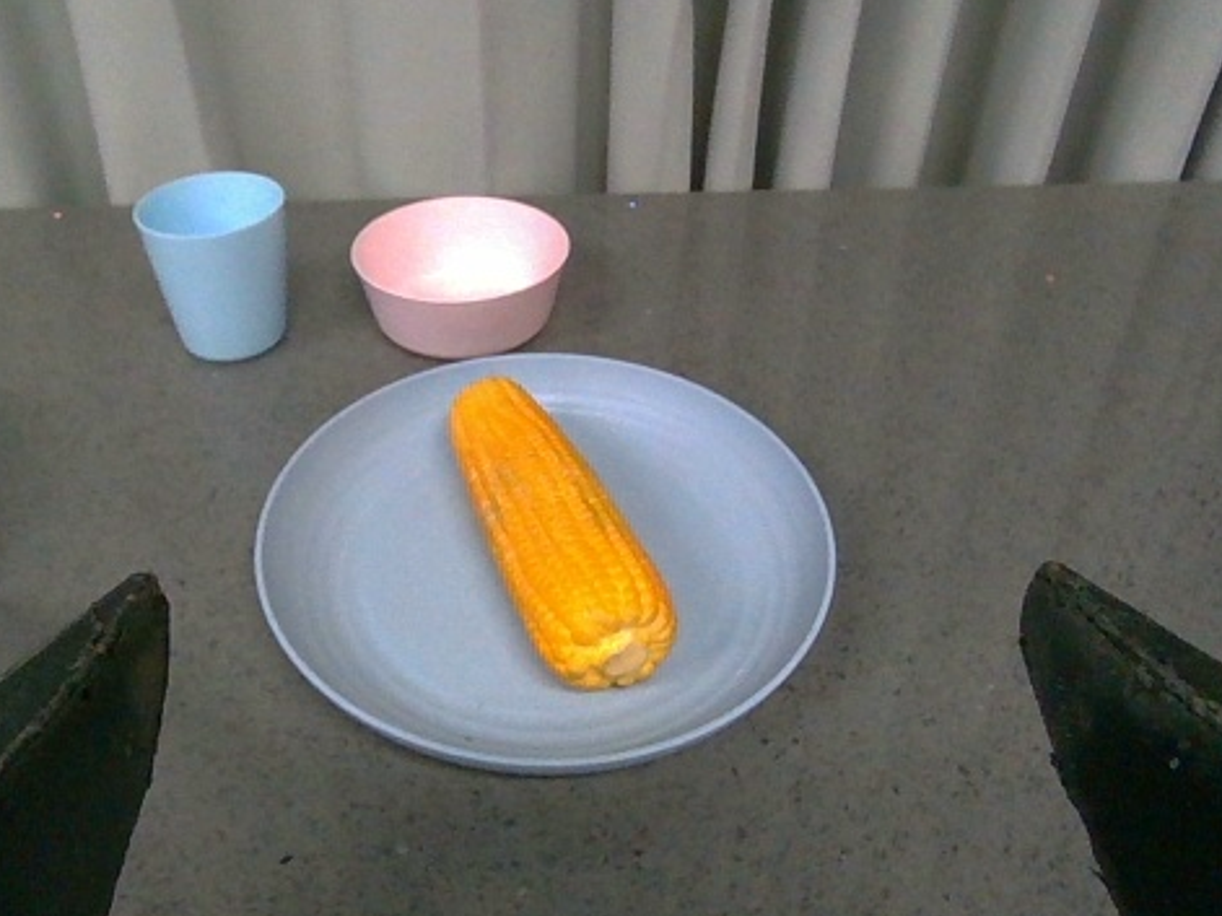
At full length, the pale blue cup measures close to 4 in.
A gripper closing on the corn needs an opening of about 2 in.
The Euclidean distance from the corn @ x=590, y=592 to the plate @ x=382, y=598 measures 4 in.
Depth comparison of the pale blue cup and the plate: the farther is the pale blue cup.
